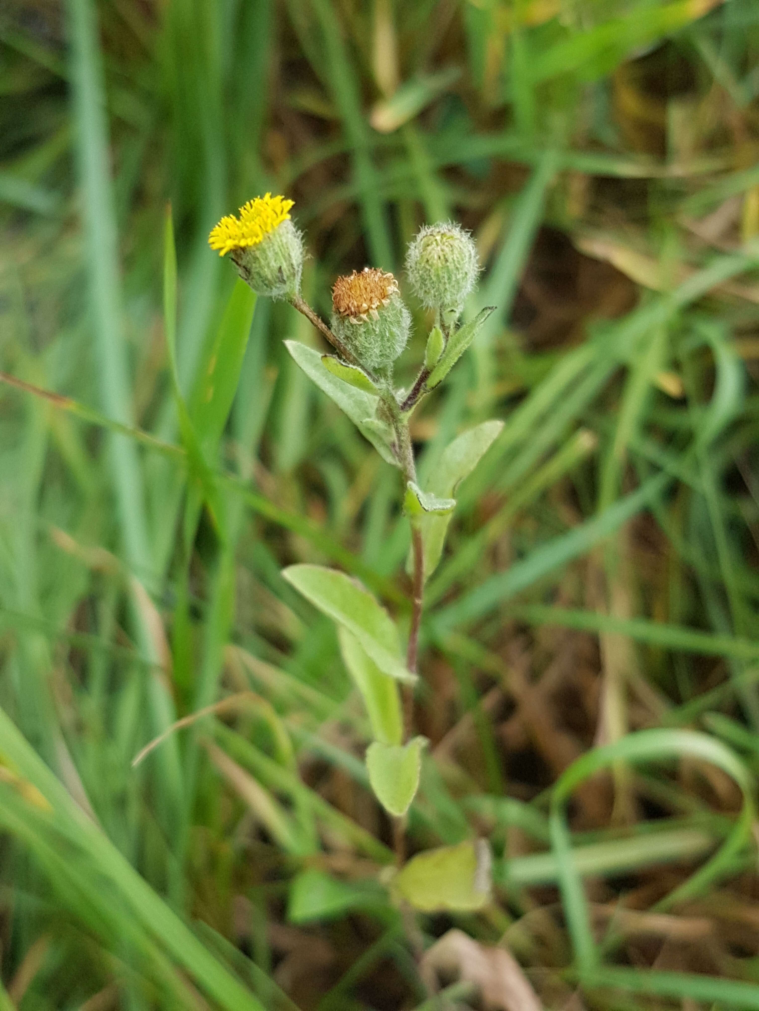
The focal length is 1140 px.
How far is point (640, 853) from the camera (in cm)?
18.2
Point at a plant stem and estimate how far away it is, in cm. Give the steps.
Position in the image: (419, 560)
Opposite edges: (392, 396), (410, 736)
Span in the image = sqrt((410 - 392)**2 + (736 - 396)**2) = 340 px
True span ~ 3.9 cm
Distance = focal length * true span / span in the image = 1140 * 3.9 / 340 = 13.1 cm
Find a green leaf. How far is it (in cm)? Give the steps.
Position in the image: (222, 370)
Opposite edges: (205, 457), (244, 283)
Span in the image = sqrt((244 - 205)**2 + (457 - 283)**2) = 178 px
True span ~ 2.3 cm
Distance = focal length * true span / span in the image = 1140 * 2.3 / 178 = 14.7 cm
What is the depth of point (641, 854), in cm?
18.2
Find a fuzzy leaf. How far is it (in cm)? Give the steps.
Position in the image: (449, 482)
Opposite edges: (409, 567), (484, 422)
Span in the image = sqrt((484 - 409)**2 + (567 - 422)**2) = 163 px
True span ~ 1.9 cm
Distance = focal length * true span / span in the image = 1140 * 1.9 / 163 = 13.3 cm
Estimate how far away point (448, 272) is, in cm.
12.4
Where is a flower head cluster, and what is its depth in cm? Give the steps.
Position in the image: (370, 317)
Opposite edges: (356, 271), (385, 367)
Span in the image = sqrt((385 - 356)**2 + (367 - 271)**2) = 100 px
True span ~ 1.1 cm
Distance = focal length * true span / span in the image = 1140 * 1.1 / 100 = 12.5 cm
